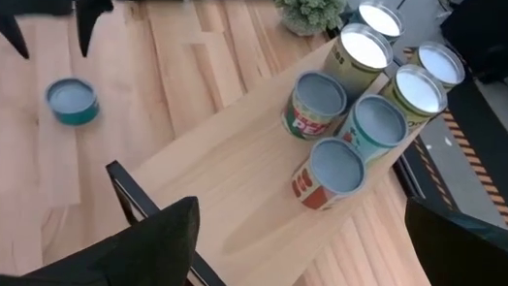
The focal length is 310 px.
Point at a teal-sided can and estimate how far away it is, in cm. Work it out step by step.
Position in the image: (70, 93)
Edge pixels: (61, 79), (83, 123)
Span in pixels = √((83 - 61)² + (123 - 79)²) = 49 px
True span ≈ 7.1 cm
Depth = focal length · true span / span in pixels = 310 · 7.1 / 49 = 44.9 cm
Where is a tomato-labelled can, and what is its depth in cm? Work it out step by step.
Position in the image: (329, 177)
Edge pixels: (301, 202), (355, 148)
Span in pixels = √((355 - 301)² + (202 - 148)²) = 76 px
True span ≈ 8.3 cm
Depth = focal length · true span / span in pixels = 310 · 8.3 / 76 = 33.9 cm
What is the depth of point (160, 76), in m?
0.55
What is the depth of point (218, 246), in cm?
30.8
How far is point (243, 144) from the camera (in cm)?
36.8
